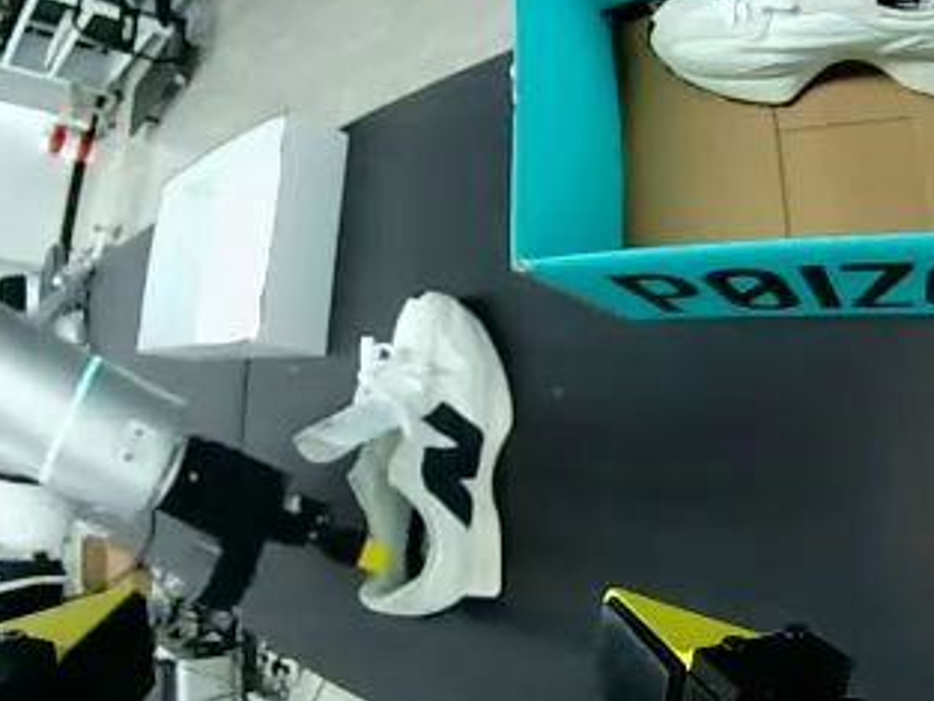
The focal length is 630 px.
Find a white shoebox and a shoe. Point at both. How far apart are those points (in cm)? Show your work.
White shoebox: at (243, 249), depth ≈ 92.7 cm
Shoe: at (428, 419), depth ≈ 53.3 cm
Offset across the image ≈ 33.7 cm
Depth offset = 92.7 - 53.3 = 39.4 cm
Total distance = √(offset across the image² + depth offset²) = √(33.7² + 39.4²) = 51.8 cm
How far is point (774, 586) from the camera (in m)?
0.364
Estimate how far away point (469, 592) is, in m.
0.522
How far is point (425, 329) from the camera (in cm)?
56.6
